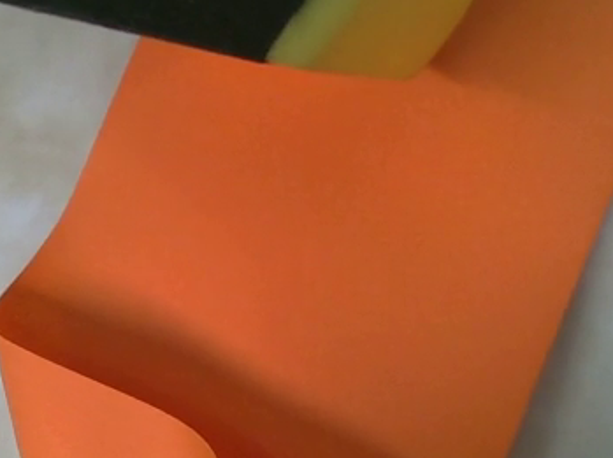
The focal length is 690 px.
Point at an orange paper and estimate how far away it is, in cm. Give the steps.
Position in the image: (295, 293)
Edge pixels: (115, 101), (573, 286)
Span in the image = sqrt((573 - 115)^2 + (286 - 101)^2) = 494 px
True span ≈ 9.2 cm
Depth = focal length * true span / span in the image = 690 * 9.2 / 494 = 12.9 cm
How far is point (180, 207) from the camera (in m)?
0.13
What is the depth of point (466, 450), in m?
0.10
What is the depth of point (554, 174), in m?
0.11
